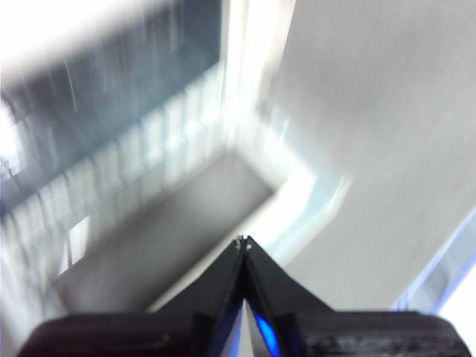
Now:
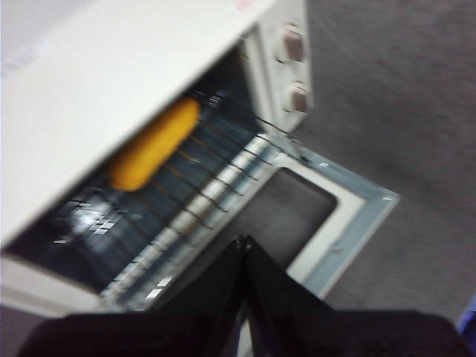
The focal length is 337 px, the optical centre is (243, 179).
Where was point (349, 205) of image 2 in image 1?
[297, 189]
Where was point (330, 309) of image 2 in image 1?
on the gripper
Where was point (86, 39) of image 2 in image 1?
out of view
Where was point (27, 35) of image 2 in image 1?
out of view
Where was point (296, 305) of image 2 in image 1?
on the gripper
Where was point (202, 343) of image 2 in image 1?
on the gripper
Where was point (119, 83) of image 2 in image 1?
out of view
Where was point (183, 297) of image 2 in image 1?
on the gripper
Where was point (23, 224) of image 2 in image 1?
out of view
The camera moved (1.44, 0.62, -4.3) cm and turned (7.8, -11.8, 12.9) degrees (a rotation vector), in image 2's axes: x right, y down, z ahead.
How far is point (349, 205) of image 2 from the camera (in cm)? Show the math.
Match in image 1: (297, 189)
Lens distortion: small
With the camera's turn undone = (297, 189) rotated by (-7.8, 11.8, -12.9) degrees = (379, 216)
Disparity in x = 379 - 349 = 30 px
Pixels from centre = 379 - 243 = 136 px
Depth = (focal length · move right - pixels from centre · move ahead) / disparity = (337 · 1.44 - 136 · (-4.3)) / 30 = (485.28 - (-584.8)) / 30 = 1070.08 / 30 = 35.7 cm
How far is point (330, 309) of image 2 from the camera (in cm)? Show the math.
Match in image 1: it moves with the camera, so can't triangulate
Depth by eye ≈ 7.8 cm
